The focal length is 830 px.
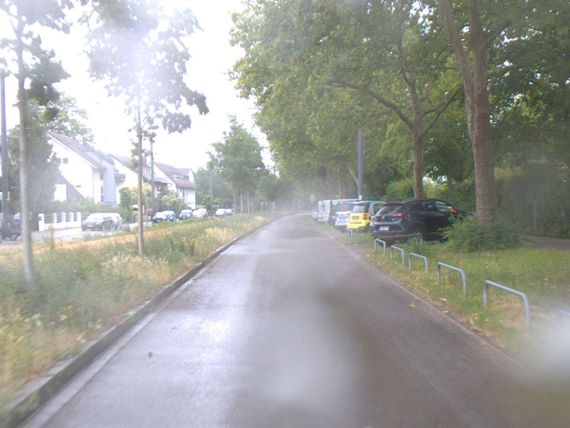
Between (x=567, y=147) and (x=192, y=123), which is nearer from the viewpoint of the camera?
(x=192, y=123)

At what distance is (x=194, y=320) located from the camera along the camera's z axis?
1063cm

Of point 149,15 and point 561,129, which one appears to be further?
point 561,129

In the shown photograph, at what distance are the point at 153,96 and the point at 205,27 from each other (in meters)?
1.78

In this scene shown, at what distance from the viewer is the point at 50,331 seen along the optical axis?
26.5 feet

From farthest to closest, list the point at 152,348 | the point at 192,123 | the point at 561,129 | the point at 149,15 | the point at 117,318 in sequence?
the point at 561,129, the point at 192,123, the point at 149,15, the point at 117,318, the point at 152,348

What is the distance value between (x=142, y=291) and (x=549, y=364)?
6.67 meters

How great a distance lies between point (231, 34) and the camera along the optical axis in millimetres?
36998

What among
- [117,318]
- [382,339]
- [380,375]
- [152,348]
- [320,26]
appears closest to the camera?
[380,375]

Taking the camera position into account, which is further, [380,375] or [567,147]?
[567,147]

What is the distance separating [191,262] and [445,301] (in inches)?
320

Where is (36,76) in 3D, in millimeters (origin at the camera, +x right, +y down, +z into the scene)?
(-3091, -1629, 10328)

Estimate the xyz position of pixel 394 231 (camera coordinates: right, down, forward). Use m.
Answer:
(3.57, 0.56, 26.93)

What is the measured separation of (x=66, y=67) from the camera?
393 inches

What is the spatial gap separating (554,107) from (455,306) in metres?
19.6

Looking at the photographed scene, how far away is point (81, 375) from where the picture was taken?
764 cm

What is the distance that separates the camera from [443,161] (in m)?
46.7

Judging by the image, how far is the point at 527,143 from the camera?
32.0 m

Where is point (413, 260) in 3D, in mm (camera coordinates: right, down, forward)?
(2851, 974, 18294)

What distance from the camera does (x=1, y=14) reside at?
955 cm

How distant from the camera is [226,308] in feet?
38.4

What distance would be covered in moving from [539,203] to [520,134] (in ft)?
8.92

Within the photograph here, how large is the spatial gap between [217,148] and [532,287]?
40.2 m
